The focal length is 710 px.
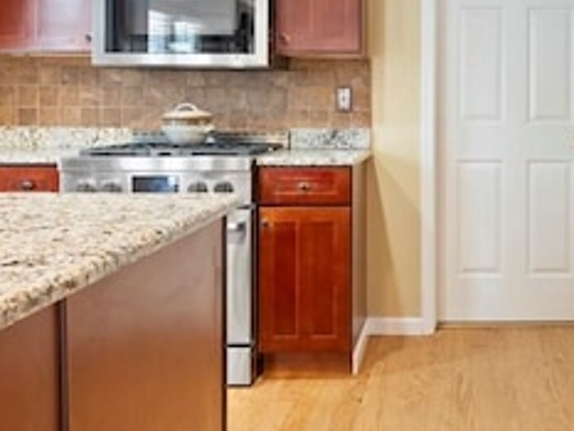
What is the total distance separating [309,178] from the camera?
3.05 meters

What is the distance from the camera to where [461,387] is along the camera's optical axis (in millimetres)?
2884

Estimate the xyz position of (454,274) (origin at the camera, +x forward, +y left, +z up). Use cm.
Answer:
(358, -86, -30)

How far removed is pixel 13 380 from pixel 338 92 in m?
2.65

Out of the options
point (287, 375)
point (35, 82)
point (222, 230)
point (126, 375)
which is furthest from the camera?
point (35, 82)

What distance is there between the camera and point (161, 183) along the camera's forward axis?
10.2 feet

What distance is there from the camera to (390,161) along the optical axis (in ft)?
11.4

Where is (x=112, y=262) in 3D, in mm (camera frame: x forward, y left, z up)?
(1145, 238, -59)

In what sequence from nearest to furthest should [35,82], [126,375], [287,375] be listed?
[126,375] → [287,375] → [35,82]

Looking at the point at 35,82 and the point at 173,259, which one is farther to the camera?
the point at 35,82

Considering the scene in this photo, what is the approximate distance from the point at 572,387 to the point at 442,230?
3.45 ft

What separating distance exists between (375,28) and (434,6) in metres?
0.31

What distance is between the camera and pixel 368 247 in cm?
356

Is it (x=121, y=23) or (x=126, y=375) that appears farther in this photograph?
(x=121, y=23)

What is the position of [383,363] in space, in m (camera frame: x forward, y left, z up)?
(3.23, -0.45, -0.64)

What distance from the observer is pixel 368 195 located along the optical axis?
11.5 ft

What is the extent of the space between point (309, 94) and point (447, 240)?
101 centimetres

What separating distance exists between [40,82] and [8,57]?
7.6 inches

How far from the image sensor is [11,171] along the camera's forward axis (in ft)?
11.1

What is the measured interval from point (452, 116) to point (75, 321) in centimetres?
259

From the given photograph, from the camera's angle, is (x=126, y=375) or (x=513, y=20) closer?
(x=126, y=375)

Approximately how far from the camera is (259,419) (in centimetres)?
281

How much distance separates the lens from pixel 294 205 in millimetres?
3075
